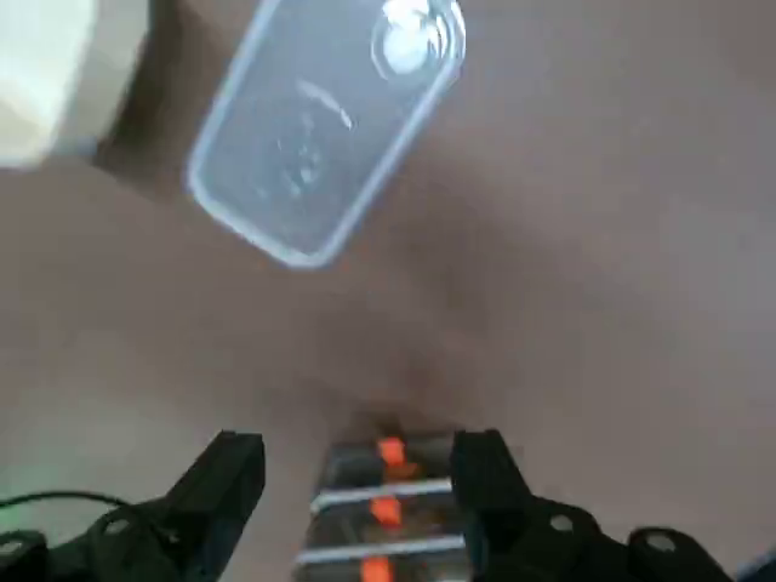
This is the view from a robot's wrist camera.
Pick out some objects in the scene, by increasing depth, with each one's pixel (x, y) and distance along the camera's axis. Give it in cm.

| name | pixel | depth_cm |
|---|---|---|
| white container | [67, 67] | 20.4 |
| clear plastic container | [320, 102] | 29.0 |
| clear plastic container | [429, 515] | 31.4 |
| clear plastic container | [353, 472] | 36.4 |

